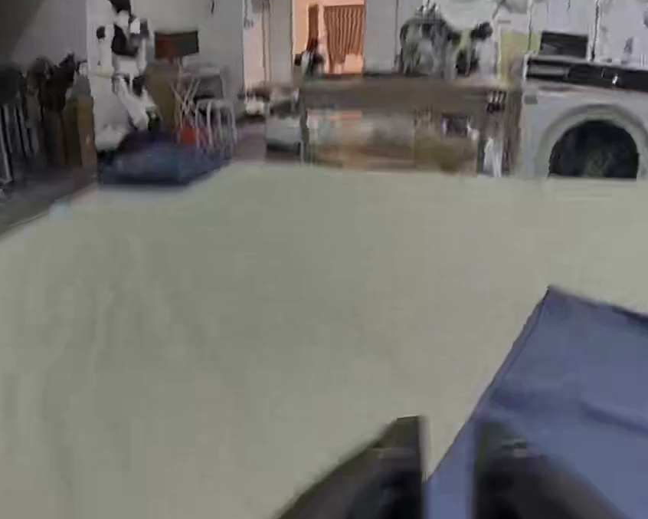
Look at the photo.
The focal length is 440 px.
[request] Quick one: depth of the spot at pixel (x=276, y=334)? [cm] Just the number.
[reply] 45.6
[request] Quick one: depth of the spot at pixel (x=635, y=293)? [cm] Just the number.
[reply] 44.5
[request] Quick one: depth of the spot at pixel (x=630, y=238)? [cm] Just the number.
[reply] 58.1
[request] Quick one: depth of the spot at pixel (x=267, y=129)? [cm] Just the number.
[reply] 394.4
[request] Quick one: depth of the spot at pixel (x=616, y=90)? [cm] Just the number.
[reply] 117.5
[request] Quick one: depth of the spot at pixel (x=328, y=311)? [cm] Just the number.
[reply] 49.0
